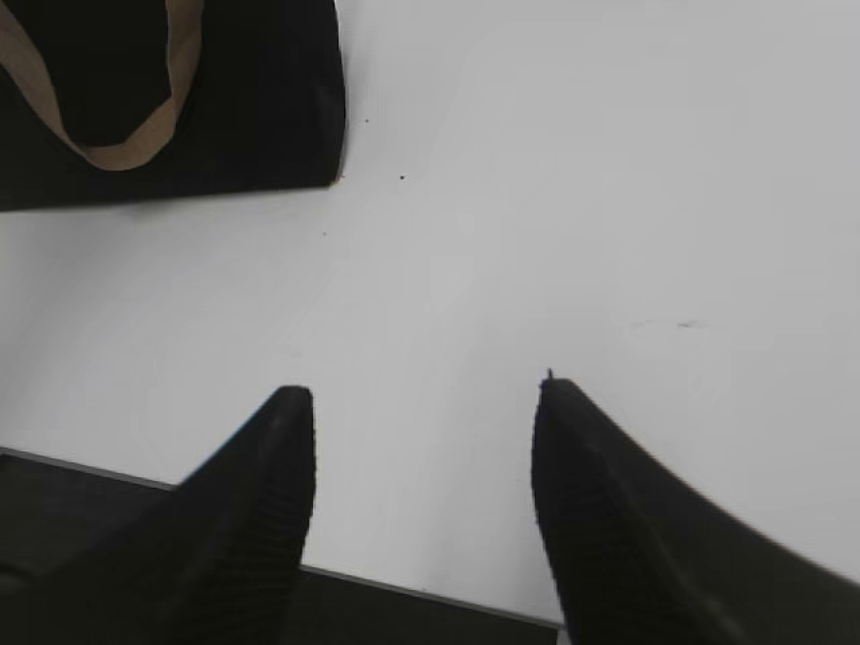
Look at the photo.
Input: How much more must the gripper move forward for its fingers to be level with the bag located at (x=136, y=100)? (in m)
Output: Approximately 0.341 m.
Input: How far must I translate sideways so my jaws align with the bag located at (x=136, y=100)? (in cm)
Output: Left 17.7 cm.
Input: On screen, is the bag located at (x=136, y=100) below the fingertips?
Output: No.
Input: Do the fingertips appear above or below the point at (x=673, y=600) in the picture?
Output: Above.
